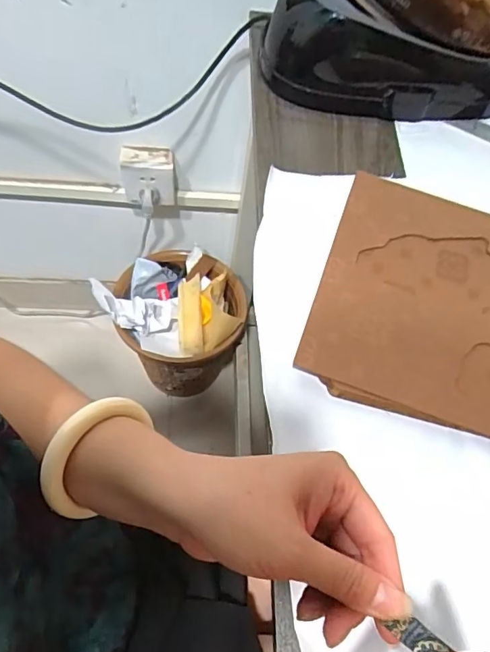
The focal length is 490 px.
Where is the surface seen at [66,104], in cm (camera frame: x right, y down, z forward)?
(-27.2, -33.0, 77.7)

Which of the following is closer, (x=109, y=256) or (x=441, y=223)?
(x=441, y=223)

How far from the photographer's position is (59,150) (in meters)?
0.842

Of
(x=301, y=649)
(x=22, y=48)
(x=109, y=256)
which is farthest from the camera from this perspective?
(x=109, y=256)

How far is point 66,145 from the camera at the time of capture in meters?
0.832

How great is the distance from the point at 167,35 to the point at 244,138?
179mm

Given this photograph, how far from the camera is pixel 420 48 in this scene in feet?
1.860

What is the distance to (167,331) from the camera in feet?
3.198

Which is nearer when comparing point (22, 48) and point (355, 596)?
point (355, 596)

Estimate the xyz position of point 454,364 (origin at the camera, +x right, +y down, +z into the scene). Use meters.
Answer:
(0.181, 0.036, 0.422)

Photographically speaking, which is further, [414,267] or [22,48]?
[22,48]

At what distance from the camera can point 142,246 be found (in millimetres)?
1054

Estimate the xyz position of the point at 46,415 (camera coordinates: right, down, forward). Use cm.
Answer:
(-12.3, 5.7, 29.5)

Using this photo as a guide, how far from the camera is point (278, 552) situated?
0.211m

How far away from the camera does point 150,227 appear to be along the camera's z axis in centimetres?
100.7

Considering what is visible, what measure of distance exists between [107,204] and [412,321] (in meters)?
0.693

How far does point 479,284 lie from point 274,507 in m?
0.346

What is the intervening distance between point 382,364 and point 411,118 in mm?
329

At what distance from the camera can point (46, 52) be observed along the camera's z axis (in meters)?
0.711

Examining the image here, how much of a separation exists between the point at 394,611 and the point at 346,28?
555mm

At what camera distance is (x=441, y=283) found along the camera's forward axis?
472 mm

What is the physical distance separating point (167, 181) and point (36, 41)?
0.256 metres

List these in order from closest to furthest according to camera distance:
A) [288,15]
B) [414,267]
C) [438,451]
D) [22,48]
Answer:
[438,451] < [414,267] < [288,15] < [22,48]
